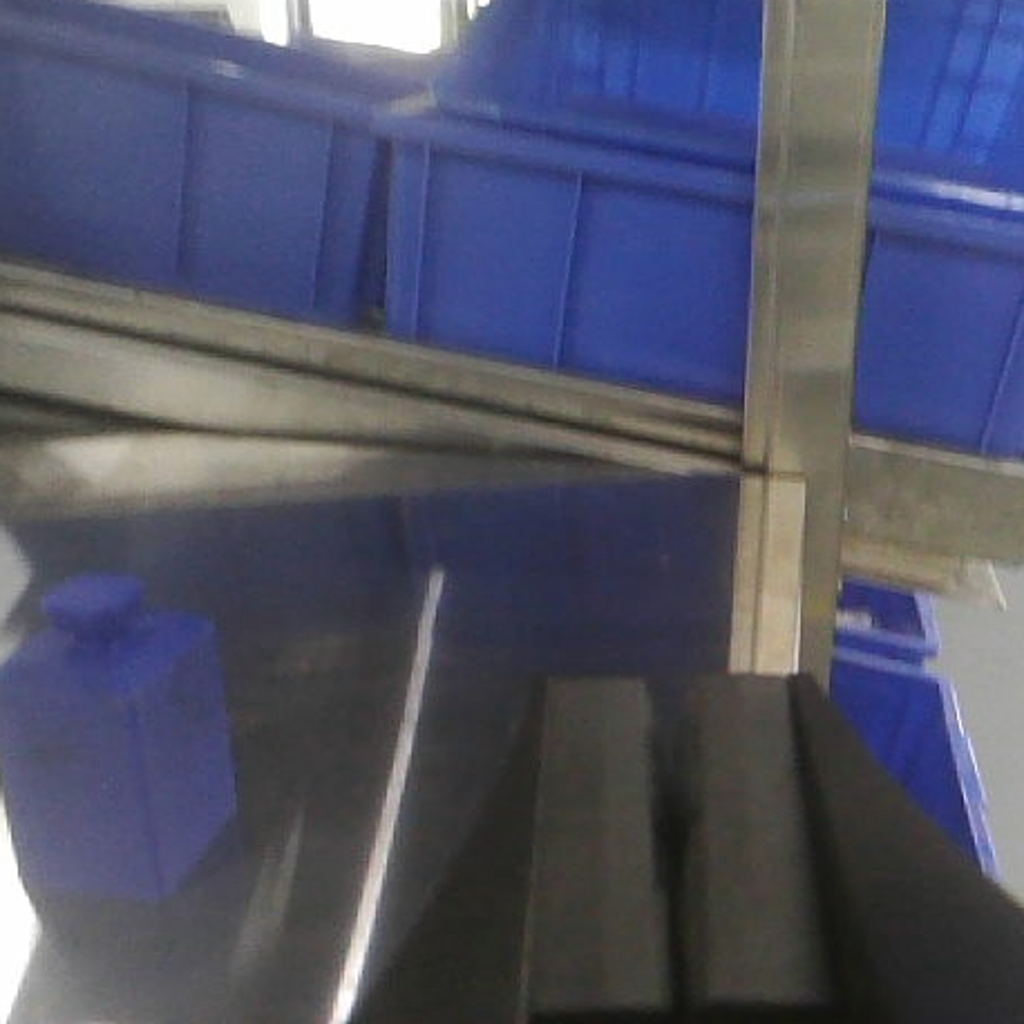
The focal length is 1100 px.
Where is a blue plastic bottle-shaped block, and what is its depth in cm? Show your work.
Location: (108, 727)
Opposite edges: (87, 575), (129, 896)
Size in pixels = sqrt((129 - 87)^2 + (896 - 575)^2) = 324 px
Physical size: about 9.2 cm
Distance = focal length * physical size / size in pixels = 1100 * 9.2 / 324 = 31.2 cm
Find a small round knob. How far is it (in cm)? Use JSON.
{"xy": [95, 609], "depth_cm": 30.1}
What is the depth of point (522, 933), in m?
0.079
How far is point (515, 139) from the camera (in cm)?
69.1
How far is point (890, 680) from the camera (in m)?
1.202
